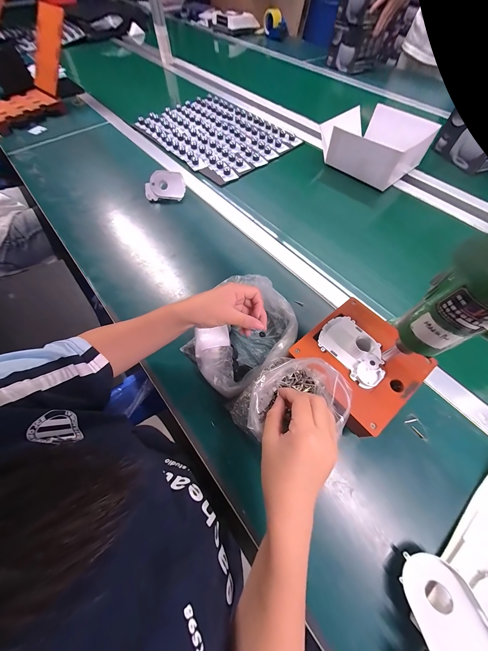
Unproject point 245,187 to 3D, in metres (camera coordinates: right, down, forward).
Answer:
(0.004, -0.408, 0.675)

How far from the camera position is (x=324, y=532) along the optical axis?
0.295 meters

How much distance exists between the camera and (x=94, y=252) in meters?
0.520

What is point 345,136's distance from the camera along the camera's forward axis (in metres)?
0.573

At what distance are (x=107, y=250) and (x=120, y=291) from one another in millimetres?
123

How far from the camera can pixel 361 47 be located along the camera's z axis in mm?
882

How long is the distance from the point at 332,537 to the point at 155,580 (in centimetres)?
22.7

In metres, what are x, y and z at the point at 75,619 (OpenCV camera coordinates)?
(-0.105, 0.182, 0.142)

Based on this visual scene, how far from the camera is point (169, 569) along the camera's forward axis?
0.189 meters

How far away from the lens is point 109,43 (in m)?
1.115

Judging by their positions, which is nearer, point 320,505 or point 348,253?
point 320,505

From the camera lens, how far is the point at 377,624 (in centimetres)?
25.9

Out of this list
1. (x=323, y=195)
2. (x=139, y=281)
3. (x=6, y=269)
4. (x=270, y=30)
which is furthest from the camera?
(x=270, y=30)

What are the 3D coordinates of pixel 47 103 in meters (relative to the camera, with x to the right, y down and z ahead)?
(-0.667, -0.757, 0.776)

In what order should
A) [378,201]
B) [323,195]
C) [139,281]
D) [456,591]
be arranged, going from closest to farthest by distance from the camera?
[456,591] < [139,281] < [378,201] < [323,195]

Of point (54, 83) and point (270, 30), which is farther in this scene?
point (270, 30)

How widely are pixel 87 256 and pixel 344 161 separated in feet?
2.282

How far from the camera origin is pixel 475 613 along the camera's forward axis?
0.763 feet

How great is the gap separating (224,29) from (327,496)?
1945 mm

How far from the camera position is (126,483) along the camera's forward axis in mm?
212

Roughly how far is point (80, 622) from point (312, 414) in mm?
213

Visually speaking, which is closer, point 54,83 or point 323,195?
point 323,195

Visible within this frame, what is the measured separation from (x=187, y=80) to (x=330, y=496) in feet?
5.028
